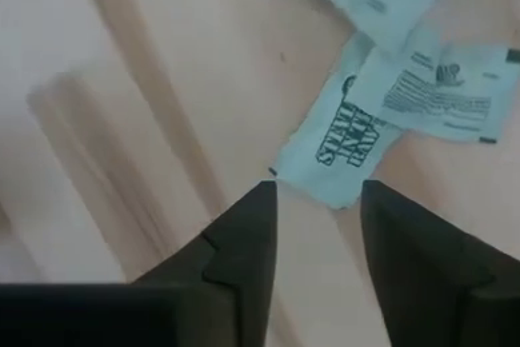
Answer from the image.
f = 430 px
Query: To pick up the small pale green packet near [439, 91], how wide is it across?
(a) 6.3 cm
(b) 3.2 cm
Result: b
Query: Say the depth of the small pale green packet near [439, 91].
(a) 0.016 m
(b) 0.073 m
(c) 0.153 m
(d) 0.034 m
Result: c
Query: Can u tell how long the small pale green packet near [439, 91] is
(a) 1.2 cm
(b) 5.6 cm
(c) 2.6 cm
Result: b
